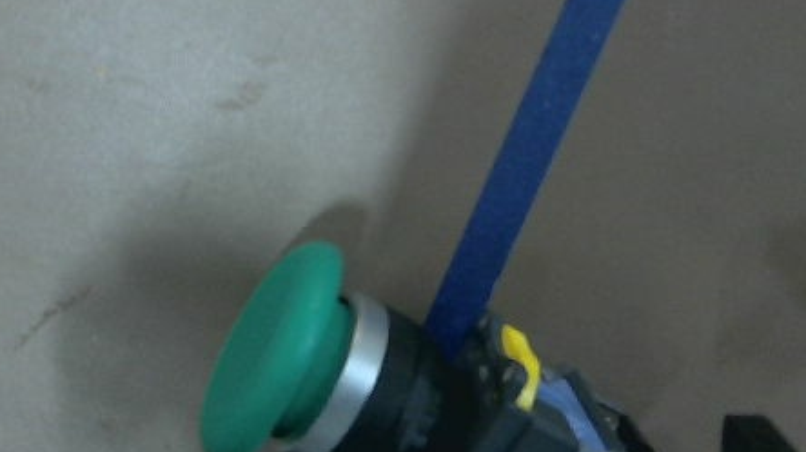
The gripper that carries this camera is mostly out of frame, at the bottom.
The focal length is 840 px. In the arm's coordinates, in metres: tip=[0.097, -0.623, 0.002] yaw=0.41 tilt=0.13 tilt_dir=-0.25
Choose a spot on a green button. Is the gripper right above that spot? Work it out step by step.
Green button: pixel (284, 356)
Spot straight below the gripper: (476, 445)
Error right in the picture ≈ -0.034 m
Error up in the picture ≈ 0.032 m
Picture right, in the arm's axes = (cos(yaw), sin(yaw)) = (cos(0.41), sin(0.41)) = (0.917, 0.399)
Picture up, in the arm's axes = (-sin(yaw), cos(yaw)) = (-0.399, 0.917)
Move = error right × picture right + error up × picture up = -0.034 × (0.917, 0.399) + 0.032 × (-0.399, 0.917) = (-0.044, 0.016) m
Target = tip + move = (0.097, -0.623) + (-0.044, 0.016) = (0.053, -0.607) m
Distance to move = √((-0.044)² + 0.016²) = 0.047 m
Lined up (within 0.02 m)? 0.047 ≥ 0.02, so no
